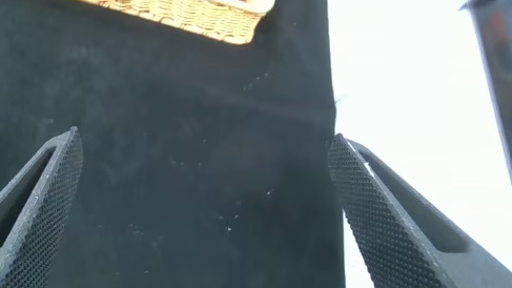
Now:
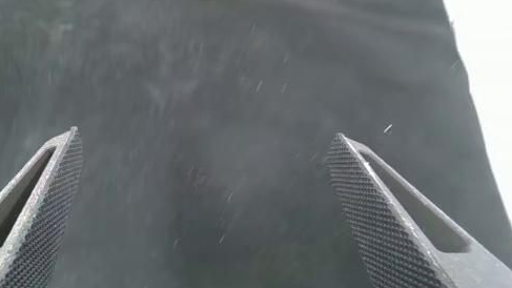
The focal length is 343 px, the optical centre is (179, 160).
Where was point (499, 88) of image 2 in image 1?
hidden
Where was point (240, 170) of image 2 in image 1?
[163, 226]
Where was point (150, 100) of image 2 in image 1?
[107, 177]
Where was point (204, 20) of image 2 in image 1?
[149, 112]
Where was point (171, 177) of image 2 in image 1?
[118, 232]
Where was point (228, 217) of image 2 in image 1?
[153, 258]
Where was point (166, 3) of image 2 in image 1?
[122, 99]
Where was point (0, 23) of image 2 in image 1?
[4, 119]
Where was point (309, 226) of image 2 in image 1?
[204, 263]
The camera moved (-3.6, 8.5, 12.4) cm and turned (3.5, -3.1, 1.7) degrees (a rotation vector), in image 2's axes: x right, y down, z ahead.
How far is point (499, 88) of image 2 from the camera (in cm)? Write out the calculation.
In image 1: hidden, so can't triangulate
Depth ≈ 30.2 cm
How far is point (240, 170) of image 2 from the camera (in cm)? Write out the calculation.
In image 1: (163, 226)
Lens distortion: small
Corrected for the turn = (163, 226) rotated by (-3.5, 3.1, -1.7) degrees = (184, 248)
Parallax in y = 248 - 170 = 78 px
Pixels from centre = 248 - 160 = 88 px
Depth = (focal length × move down - pixels from centre × move ahead) / parallax = (343 × 8.5 - 88 × 12.4) / 78 = (2915.5 - 1091.2) / 78 = 1824.3 / 78 = 23.4 cm
